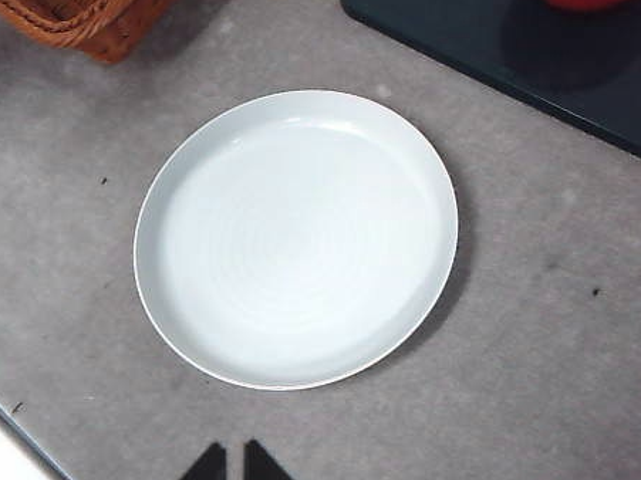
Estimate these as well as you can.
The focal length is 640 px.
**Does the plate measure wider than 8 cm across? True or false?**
True

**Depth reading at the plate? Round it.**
Somewhere near 38 cm.

